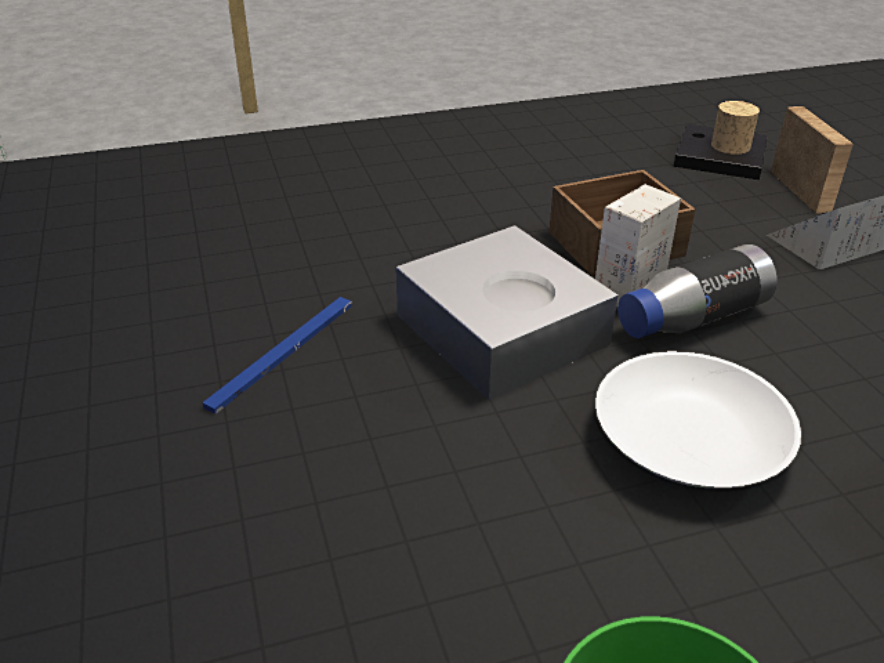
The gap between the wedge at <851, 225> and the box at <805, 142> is 0.5 centimetres.
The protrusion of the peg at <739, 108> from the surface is 3.6 centimetres.
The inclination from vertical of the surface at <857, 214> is 0 degrees.
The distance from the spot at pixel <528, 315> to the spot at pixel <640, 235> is 9.9 centimetres.
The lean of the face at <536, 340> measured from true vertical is 0 degrees.
